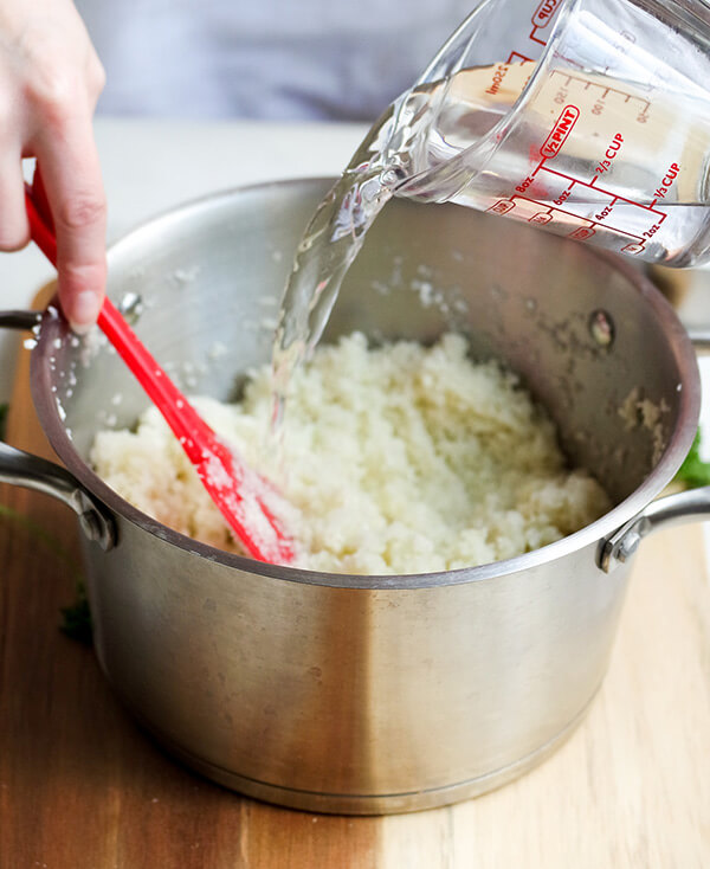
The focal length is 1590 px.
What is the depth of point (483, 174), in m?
0.47
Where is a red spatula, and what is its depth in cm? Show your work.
Position in the image: (185, 420)
Edges: (25, 190), (288, 562)
Size in pixels = √((288 - 25)² + (562 - 190)²) = 456 px
True size ≈ 16.1 cm
Depth = focal length × true size / size in pixels = 1590 × 16.1 / 456 = 56.1 cm
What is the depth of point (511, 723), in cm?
51.8
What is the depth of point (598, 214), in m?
0.48
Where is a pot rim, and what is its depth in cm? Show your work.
Position in the image: (372, 580)
Edges: (36, 410), (684, 457)
Size in pixels = √((684 - 36)² + (457 - 410)²) = 650 px
True size ≈ 20.0 cm
Depth = focal length × true size / size in pixels = 1590 × 20.0 / 650 = 48.9 cm
